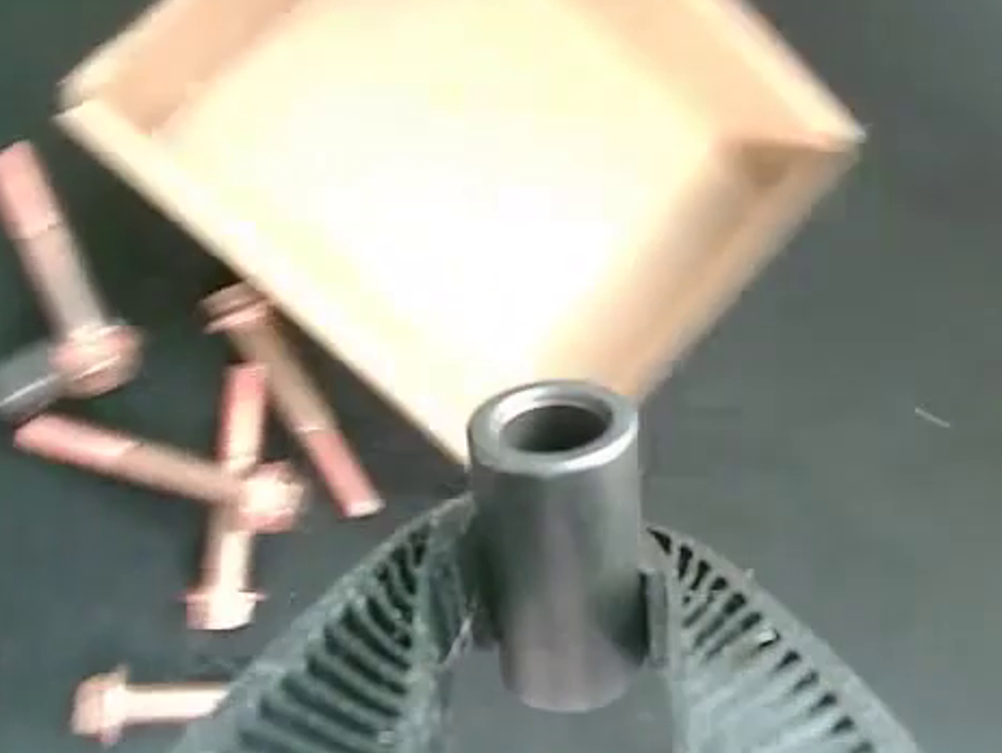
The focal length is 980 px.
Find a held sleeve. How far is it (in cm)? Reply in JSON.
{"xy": [554, 471], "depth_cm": 10.8}
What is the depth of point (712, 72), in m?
0.334
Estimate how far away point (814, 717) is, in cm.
9.4
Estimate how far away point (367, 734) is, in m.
0.092
